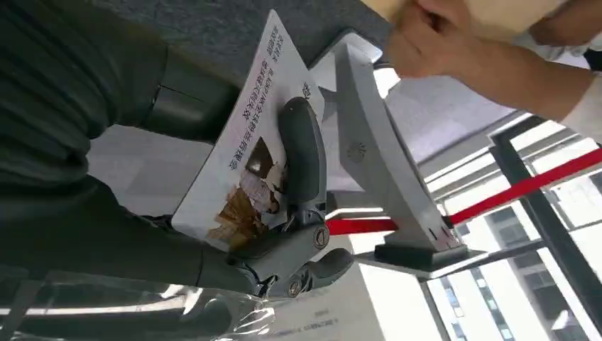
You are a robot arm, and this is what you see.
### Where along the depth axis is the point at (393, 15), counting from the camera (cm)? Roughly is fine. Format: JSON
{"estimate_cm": 35}

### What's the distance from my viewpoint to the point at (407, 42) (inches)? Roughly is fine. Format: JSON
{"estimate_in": 14}

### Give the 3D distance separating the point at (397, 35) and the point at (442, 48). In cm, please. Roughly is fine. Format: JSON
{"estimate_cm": 5}

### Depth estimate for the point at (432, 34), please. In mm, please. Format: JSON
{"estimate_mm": 335}

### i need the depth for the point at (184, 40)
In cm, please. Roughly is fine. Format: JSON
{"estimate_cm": 120}

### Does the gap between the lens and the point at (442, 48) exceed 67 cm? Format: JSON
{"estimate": false}

